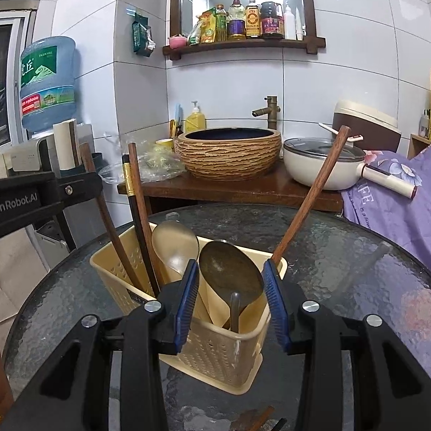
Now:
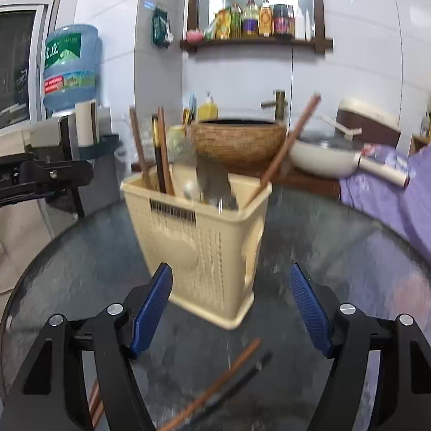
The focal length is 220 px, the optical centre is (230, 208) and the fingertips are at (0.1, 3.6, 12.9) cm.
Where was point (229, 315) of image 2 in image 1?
[237, 387]
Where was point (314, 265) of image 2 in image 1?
[322, 294]
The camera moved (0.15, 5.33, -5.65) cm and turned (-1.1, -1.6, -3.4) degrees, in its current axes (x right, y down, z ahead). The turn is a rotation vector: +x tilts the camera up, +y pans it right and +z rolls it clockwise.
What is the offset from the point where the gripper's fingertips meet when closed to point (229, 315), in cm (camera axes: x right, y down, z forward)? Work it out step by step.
Same point in image 1: (237, 387)
Lens distortion: too large to triangulate
Estimated depth ≈ 22.3 cm
Right of the camera ≈ 0.0 cm
Down from the camera ≈ 11.9 cm
Offset = (right, down, depth) − fingertips = (0.0, 11.9, 22.3) − (0.1, 3.6, 12.9) = (-0.1, 8.3, 9.4) cm
Between the fingers? no
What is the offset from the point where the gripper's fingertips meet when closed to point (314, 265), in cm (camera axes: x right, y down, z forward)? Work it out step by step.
Same point in image 1: (322, 294)
Lens distortion: too large to triangulate
Estimated depth ≈ 32.6 cm
Right of the camera ≈ 13.5 cm
Down from the camera ≈ 9.2 cm
Offset = (right, down, depth) − fingertips = (13.5, 9.2, 32.6) − (0.1, 3.6, 12.9) = (13.4, 5.6, 19.7) cm
Between the fingers? no
